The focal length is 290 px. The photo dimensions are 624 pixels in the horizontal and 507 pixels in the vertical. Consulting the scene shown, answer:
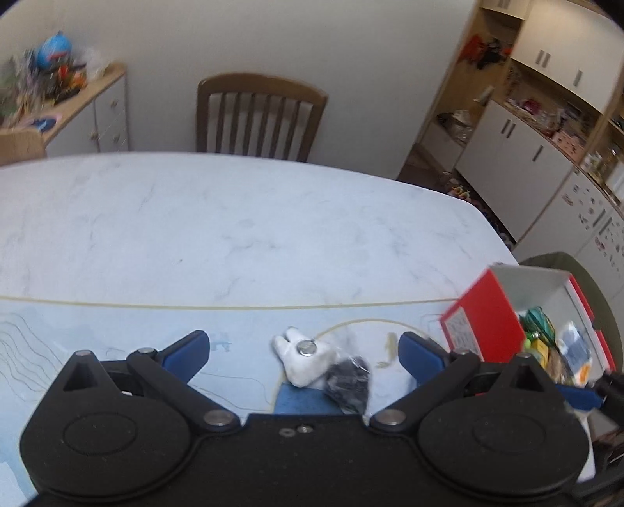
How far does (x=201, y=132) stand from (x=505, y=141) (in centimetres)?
221.7

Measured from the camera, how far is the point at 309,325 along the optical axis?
303 millimetres

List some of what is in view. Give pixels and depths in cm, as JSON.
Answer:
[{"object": "small white tooth-shaped toy", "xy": [302, 361], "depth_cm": 24.9}, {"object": "wooden chair", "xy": [259, 113], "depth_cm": 94.9}, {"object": "printed blue mat", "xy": [117, 351], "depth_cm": 22.5}, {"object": "pale marble-pattern table", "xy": [234, 218], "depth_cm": 37.8}, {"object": "low cabinet", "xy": [81, 116], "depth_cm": 49.6}]

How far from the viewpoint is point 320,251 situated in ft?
1.239

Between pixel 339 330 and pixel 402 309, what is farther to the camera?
pixel 402 309

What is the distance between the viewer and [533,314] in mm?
345

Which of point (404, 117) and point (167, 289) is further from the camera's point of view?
point (404, 117)

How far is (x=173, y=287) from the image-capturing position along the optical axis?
0.947 feet

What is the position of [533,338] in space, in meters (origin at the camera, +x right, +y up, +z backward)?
(0.351, -0.112, -0.338)

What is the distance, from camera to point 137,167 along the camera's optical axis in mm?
403

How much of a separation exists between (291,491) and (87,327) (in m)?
0.290

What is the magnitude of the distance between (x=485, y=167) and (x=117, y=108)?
2.539 m

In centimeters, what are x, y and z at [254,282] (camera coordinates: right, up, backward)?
(-5.8, -1.8, -32.0)

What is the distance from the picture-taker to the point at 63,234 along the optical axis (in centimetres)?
28.5

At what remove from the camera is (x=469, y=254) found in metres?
0.473

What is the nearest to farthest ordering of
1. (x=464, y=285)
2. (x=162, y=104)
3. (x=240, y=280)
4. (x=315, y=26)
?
1. (x=240, y=280)
2. (x=464, y=285)
3. (x=315, y=26)
4. (x=162, y=104)

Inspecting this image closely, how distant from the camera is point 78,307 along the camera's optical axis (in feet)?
0.778

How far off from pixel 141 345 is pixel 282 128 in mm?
974
